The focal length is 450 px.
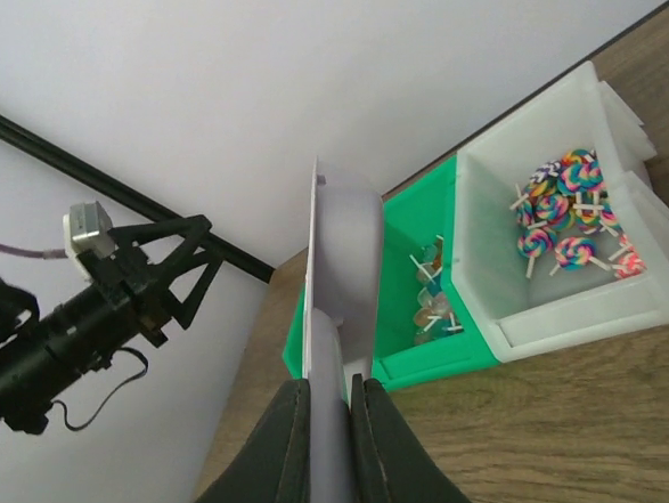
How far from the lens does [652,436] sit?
0.243 m

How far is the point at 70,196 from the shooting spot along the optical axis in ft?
2.668

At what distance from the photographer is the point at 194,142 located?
71.9 centimetres

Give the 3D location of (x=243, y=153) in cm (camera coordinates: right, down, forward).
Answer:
(-14.8, -15.9, 71.3)

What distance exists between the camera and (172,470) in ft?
2.450

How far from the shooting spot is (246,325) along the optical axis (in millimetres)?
928

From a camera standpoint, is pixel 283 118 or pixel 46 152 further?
pixel 46 152

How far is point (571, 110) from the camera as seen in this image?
33.6 centimetres

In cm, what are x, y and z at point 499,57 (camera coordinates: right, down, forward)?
(18.6, -21.8, 49.8)

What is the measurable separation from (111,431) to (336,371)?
76.8cm

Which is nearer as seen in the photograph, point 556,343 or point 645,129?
point 556,343

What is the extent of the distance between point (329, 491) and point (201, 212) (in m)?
0.856

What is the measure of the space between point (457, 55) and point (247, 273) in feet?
2.077

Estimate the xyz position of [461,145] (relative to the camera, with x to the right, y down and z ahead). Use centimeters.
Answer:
(16.9, -14.2, 59.8)

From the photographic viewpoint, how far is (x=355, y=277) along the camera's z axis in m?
0.141

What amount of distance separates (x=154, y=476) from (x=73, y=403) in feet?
0.587

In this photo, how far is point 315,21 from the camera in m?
0.507

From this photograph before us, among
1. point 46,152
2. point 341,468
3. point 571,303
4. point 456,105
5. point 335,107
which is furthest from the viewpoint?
point 46,152

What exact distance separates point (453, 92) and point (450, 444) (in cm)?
40.1

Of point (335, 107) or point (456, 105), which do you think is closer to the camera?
point (456, 105)

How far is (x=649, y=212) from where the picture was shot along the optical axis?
0.240 m

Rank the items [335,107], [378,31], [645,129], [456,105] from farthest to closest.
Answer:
[335,107]
[456,105]
[378,31]
[645,129]

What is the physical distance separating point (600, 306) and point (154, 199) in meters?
0.813
